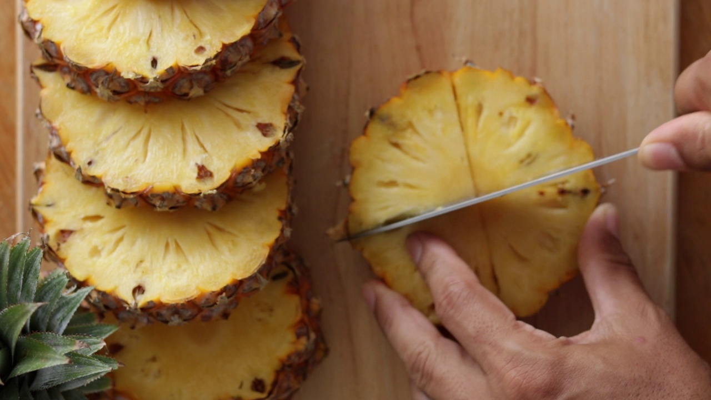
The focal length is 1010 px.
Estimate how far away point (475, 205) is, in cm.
50.4
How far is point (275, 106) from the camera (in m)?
0.46
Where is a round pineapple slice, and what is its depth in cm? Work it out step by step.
Pixel: (180, 135)
Opposite edges: (55, 152), (298, 116)
Size in the image = sqrt((298 - 55)**2 + (152 - 116)**2) = 246 px
Physical size ~ 11.0 cm
Depth = focal length * physical size / size in the image = 1010 * 11.0 / 246 = 45.2 cm
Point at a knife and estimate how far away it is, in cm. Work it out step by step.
Pixel: (490, 196)
Opposite edges: (337, 241), (637, 149)
Size in the image = sqrt((637 - 337)**2 + (241 - 149)**2) = 314 px
Physical size ~ 15.3 cm
Depth = focal length * physical size / size in the image = 1010 * 15.3 / 314 = 49.2 cm
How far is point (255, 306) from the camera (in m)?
0.51
